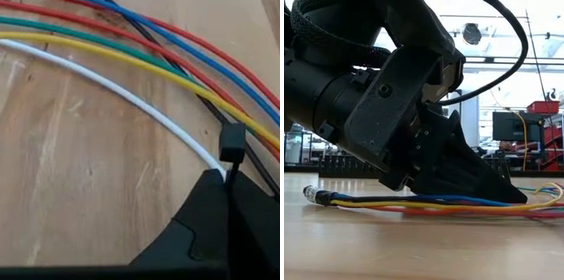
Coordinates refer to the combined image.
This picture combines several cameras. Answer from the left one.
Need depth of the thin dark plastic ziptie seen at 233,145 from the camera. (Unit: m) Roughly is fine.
It's 0.09 m away.

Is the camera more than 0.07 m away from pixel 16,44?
yes

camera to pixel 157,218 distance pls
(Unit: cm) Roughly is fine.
Roughly 11 cm from the viewpoint.

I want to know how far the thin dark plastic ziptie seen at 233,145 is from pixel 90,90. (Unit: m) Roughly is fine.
0.07 m or so.

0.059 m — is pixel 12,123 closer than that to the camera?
no

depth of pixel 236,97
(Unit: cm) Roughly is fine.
Its depth is about 14 cm.

